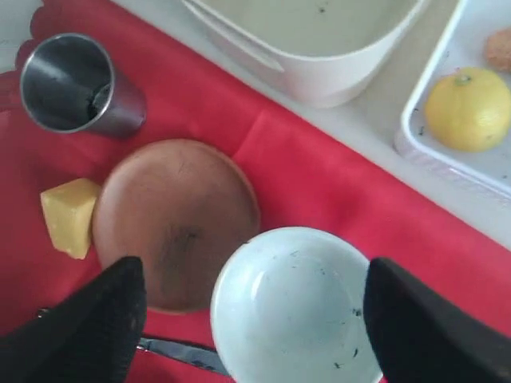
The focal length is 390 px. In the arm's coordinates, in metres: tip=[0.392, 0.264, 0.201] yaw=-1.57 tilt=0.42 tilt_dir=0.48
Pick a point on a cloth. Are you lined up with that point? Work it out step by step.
Cloth: at (311, 181)
Spot straight below the gripper: (298, 226)
Error right in the picture ≈ 0.007 m
Error up in the picture ≈ 0.033 m
Picture right, in the arm's axes = (cos(yaw), sin(yaw)) = (cos(-1.57), sin(-1.57)) = (0.001, -1.000)
Picture up, in the arm's axes = (-sin(yaw), cos(yaw)) = (1.000, 0.001)
Move = error right × picture right + error up × picture up = 0.007 × (0.001, -1.000) + 0.033 × (1.000, 0.001) = (0.033, -0.007) m
Goal = tip + move = (0.392, 0.264) + (0.033, -0.007) = (0.425, 0.257) m
Distance to move = √(0.033² + (-0.007)²) = 0.034 m
Lined up (within 0.02 m)? 0.034 ≥ 0.02, so no
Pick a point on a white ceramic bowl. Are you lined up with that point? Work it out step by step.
White ceramic bowl: at (288, 321)
Spot straight below the gripper: (298, 226)
Error right in the picture ≈ -0.010 m
Error up in the picture ≈ -0.082 m
Picture right, in the arm's axes = (cos(yaw), sin(yaw)) = (cos(-1.57), sin(-1.57)) = (0.001, -1.000)
Picture up, in the arm's axes = (-sin(yaw), cos(yaw)) = (1.000, 0.001)
Move = error right × picture right + error up × picture up = -0.010 × (0.001, -1.000) + (-0.082) × (1.000, 0.001) = (-0.082, 0.010) m
Goal = tip + move = (0.392, 0.264) + (-0.082, 0.010) = (0.310, 0.274) m
Distance to move = √((-0.082)² + 0.010²) = 0.083 m
Lined up (within 0.02 m)? 0.083 ≥ 0.02, so no
